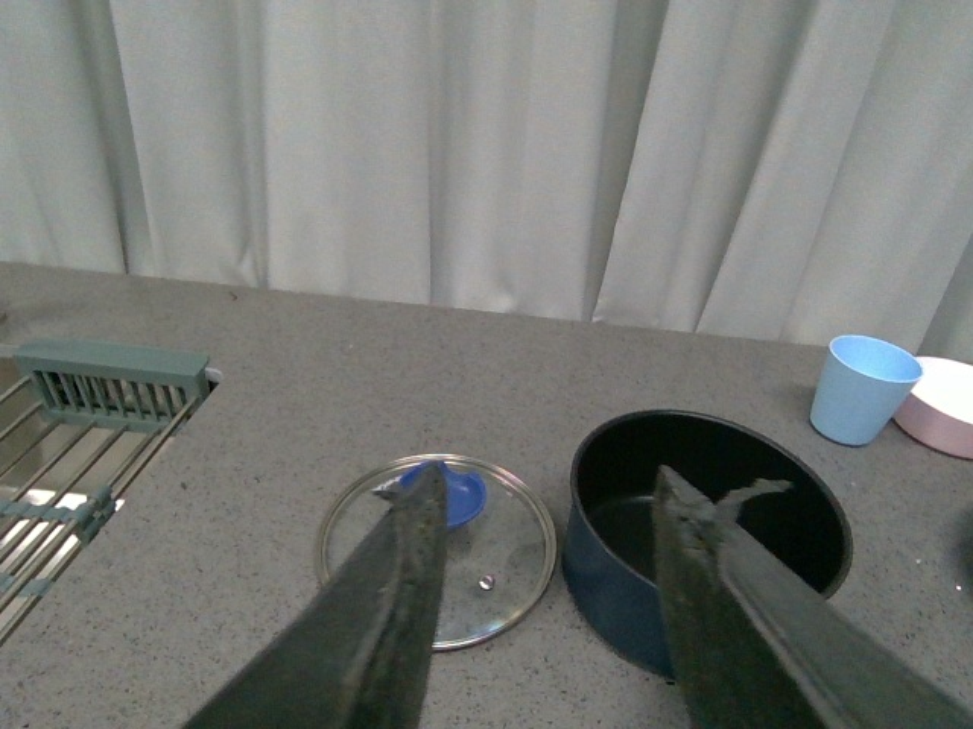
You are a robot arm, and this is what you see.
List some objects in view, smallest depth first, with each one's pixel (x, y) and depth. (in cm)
- dark blue pot: [608, 573]; 34.5 cm
- glass pot lid: [500, 559]; 42.6 cm
- light blue cup: [864, 380]; 51.8 cm
- pink bowl: [938, 412]; 54.1 cm
- metal dish rack: [81, 419]; 62.8 cm

